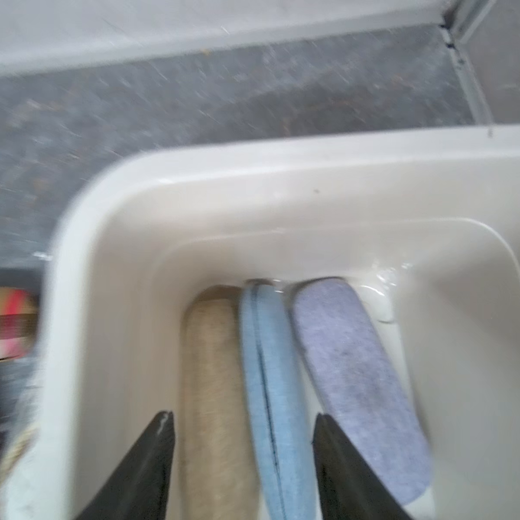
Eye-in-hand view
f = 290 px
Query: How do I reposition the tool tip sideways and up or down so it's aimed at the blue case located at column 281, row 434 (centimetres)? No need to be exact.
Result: 2 cm right, 9 cm down
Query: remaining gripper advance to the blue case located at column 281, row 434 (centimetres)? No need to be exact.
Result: Approximately 6 cm
